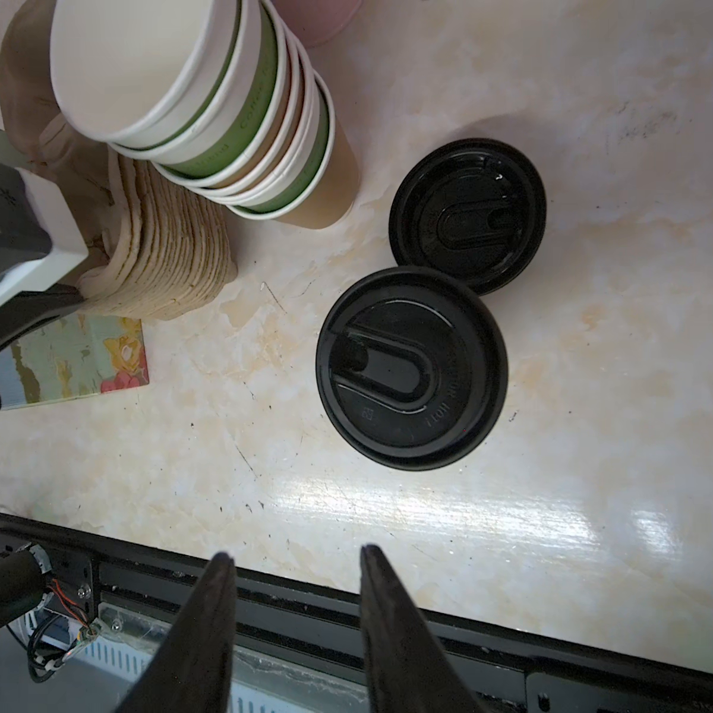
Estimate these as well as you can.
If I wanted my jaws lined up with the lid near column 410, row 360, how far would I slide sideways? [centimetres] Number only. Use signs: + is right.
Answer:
4.8
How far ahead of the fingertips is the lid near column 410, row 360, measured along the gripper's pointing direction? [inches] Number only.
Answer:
3.6
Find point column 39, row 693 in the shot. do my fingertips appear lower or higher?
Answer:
higher
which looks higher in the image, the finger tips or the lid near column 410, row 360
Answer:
the lid near column 410, row 360
